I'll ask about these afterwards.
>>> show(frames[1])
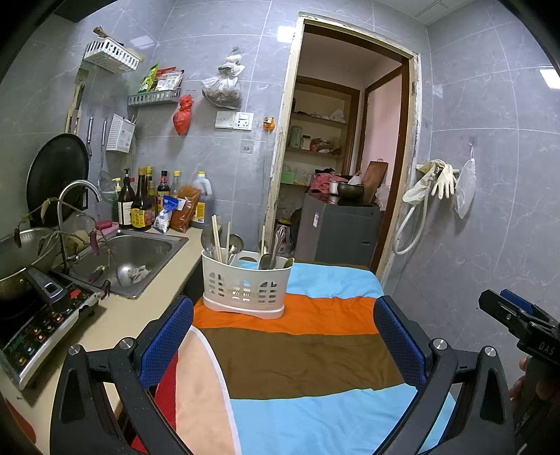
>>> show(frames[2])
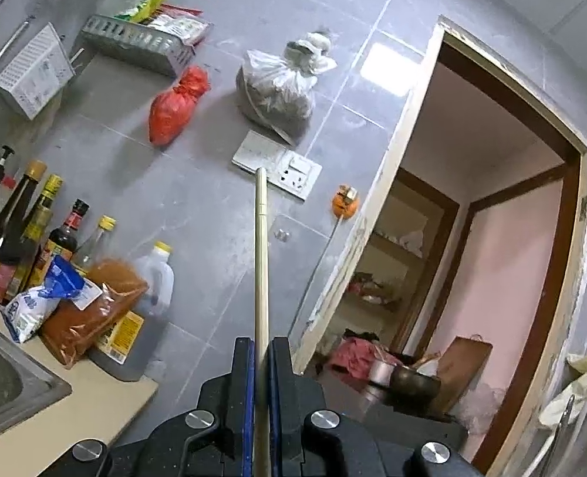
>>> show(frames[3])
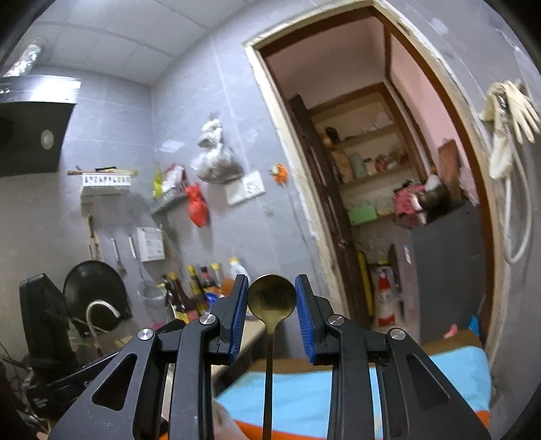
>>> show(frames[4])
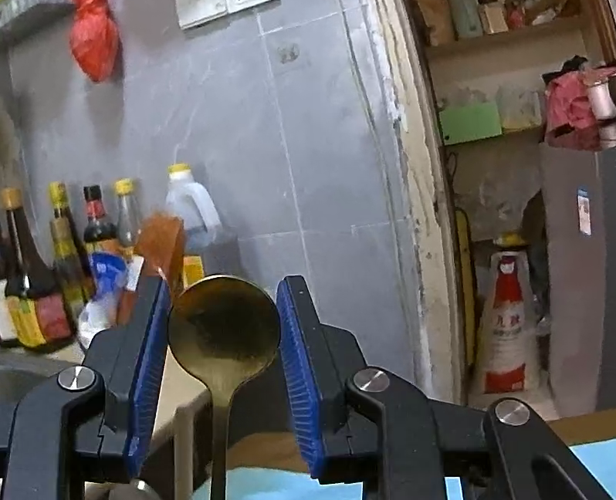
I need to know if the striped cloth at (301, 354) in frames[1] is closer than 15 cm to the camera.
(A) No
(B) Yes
A
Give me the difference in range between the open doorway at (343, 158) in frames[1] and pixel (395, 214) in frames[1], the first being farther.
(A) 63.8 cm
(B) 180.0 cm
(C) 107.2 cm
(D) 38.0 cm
C
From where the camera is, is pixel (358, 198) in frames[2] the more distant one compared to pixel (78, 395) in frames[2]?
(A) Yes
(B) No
A
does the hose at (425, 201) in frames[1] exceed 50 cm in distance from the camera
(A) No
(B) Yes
B
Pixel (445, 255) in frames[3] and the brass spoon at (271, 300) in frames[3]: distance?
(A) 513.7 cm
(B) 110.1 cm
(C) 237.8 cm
B
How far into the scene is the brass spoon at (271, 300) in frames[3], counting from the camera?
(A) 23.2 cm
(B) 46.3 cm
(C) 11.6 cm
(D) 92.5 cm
C
